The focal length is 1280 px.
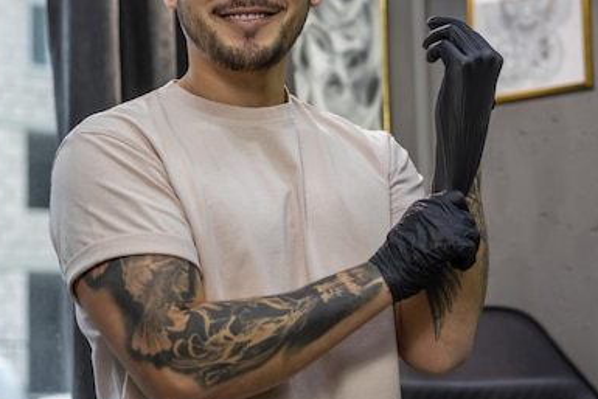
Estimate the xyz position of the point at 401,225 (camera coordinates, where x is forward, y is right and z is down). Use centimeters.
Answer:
(147, 12, 3)

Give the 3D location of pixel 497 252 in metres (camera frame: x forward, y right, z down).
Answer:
(3.15, 0.48, 0.13)

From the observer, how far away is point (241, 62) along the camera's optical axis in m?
1.56

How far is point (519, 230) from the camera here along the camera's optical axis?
10.2 feet

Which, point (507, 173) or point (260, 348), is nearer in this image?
point (260, 348)

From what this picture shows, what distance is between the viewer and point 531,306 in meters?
3.09

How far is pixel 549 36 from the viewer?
3.06 metres

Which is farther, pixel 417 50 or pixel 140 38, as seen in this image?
pixel 417 50

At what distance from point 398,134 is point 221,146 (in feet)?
5.69

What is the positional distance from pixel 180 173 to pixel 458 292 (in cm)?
37

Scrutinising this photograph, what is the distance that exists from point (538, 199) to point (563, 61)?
33cm

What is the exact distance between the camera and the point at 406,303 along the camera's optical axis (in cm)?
162

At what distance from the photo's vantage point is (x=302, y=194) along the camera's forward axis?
5.10 feet

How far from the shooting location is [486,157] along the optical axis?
3184 millimetres

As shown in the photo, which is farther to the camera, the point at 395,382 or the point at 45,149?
the point at 45,149

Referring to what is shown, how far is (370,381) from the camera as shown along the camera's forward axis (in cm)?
151

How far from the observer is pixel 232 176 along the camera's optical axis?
1527 mm

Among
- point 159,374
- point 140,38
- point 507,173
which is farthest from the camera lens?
point 507,173

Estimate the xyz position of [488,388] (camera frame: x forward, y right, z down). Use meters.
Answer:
(2.72, 0.40, 0.40)

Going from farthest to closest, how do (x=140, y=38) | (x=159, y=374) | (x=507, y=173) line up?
(x=507, y=173) → (x=140, y=38) → (x=159, y=374)

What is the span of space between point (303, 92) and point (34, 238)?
73cm

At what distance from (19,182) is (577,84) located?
130 centimetres

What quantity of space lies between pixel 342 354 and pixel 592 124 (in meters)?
1.65
